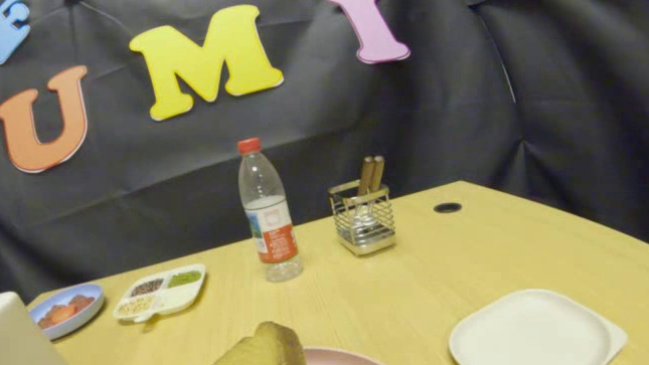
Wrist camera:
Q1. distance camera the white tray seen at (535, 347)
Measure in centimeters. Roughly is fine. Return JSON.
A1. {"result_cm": 20}

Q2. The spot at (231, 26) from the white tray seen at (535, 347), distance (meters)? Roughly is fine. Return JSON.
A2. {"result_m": 0.98}

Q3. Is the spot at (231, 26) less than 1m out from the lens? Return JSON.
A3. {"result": true}

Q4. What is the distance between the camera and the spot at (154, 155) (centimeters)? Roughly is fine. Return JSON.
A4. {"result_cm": 75}

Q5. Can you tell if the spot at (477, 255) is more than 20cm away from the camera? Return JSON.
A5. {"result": true}

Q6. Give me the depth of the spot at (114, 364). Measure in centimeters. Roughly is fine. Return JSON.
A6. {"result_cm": 28}

